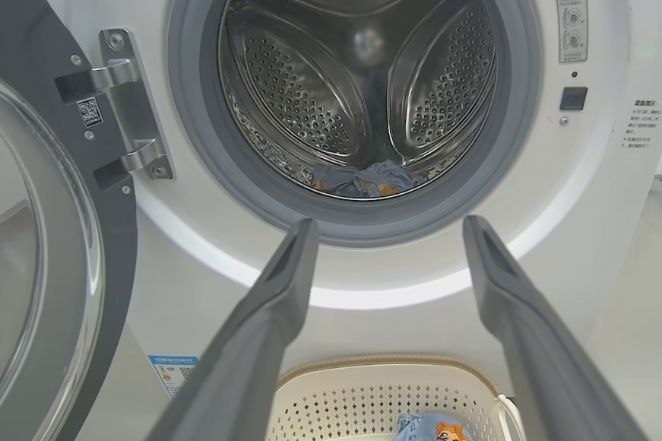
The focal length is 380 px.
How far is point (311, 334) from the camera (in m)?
0.457
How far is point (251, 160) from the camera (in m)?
0.376
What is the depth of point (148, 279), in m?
0.406
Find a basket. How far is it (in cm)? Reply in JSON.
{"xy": [343, 396], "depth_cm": 49.0}
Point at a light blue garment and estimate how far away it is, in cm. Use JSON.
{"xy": [411, 421], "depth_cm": 50.4}
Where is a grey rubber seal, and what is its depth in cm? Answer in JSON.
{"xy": [398, 220], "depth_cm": 39.8}
